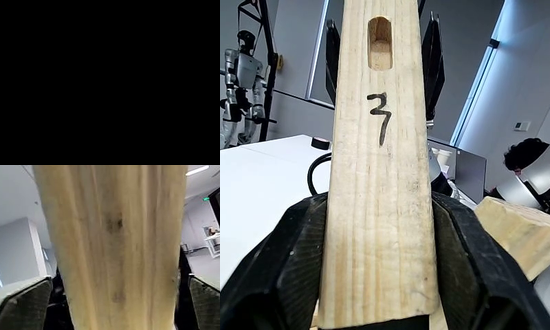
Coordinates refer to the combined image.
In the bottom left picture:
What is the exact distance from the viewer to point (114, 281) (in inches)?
3.11

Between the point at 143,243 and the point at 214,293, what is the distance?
0.03 meters

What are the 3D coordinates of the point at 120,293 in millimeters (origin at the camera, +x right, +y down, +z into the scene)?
(4, 16, 81)

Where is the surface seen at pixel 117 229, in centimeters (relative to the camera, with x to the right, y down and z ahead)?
(0.2, -0.5, 7.1)

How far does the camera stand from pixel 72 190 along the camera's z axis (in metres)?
0.07

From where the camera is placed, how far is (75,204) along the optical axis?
69 mm

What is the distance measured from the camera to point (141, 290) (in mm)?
81

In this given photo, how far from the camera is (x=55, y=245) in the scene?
0.07m

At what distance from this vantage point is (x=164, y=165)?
0.07 metres

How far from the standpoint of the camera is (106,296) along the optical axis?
0.08 m

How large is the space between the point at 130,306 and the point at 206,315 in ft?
0.10

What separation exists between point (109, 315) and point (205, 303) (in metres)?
0.04

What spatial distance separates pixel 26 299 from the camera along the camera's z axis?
0.273 feet

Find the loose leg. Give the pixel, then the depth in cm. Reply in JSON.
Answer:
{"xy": [113, 264], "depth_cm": 7.6}

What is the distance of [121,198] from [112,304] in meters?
0.04
